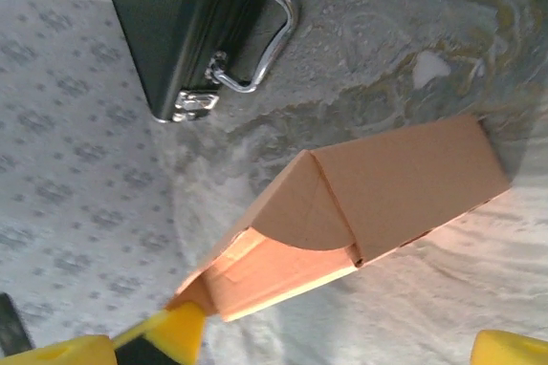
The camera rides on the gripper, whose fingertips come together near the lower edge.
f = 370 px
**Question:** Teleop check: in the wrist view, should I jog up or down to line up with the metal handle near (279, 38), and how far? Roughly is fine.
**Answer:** Up by 3 inches

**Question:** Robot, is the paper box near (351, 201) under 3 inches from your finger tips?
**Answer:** Yes

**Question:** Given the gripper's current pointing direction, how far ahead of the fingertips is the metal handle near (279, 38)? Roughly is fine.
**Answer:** Approx. 9 inches

